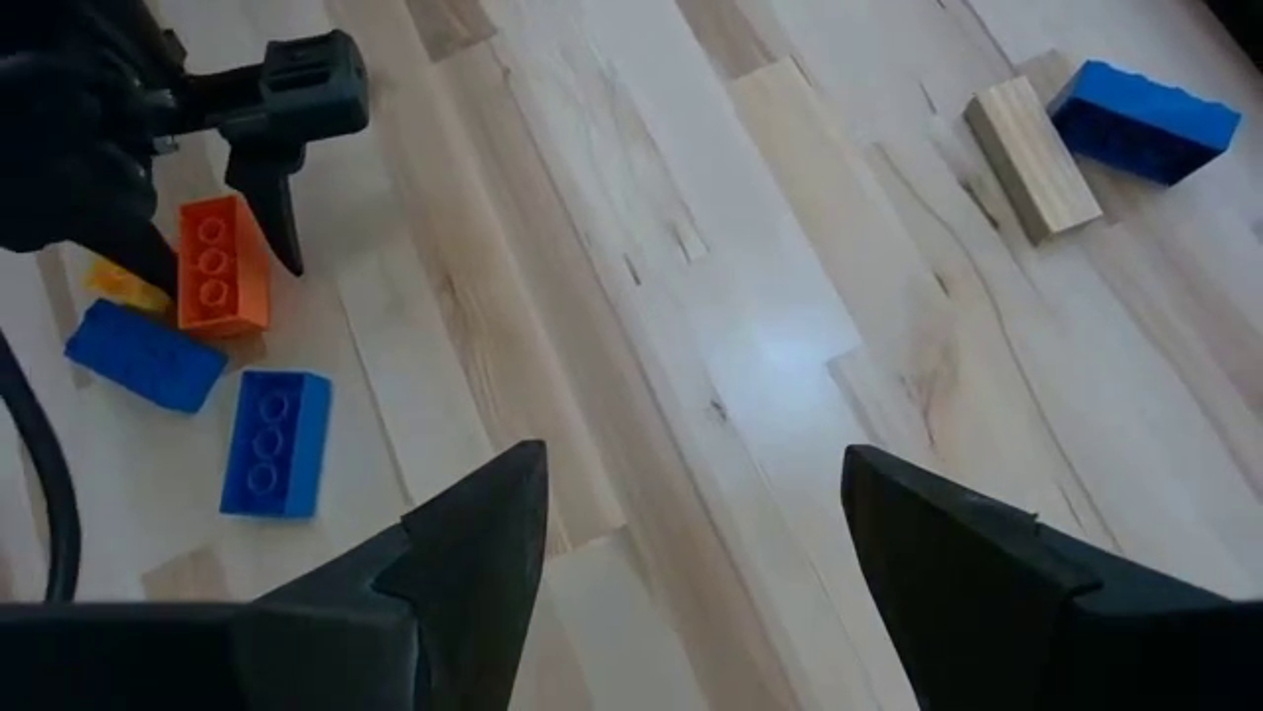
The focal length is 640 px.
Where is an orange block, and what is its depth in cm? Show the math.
Position in the image: (222, 299)
Edge pixels: (223, 198), (223, 336)
Apparent size = 336 - 198 = 138 px
True size ≈ 6.9 cm
Distance = focal length · true size / apparent size = 640 · 6.9 / 138 = 32.0 cm
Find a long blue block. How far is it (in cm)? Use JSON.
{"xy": [1137, 125], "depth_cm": 27.0}
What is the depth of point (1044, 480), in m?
0.270
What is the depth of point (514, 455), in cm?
9.7
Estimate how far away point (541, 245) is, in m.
0.314
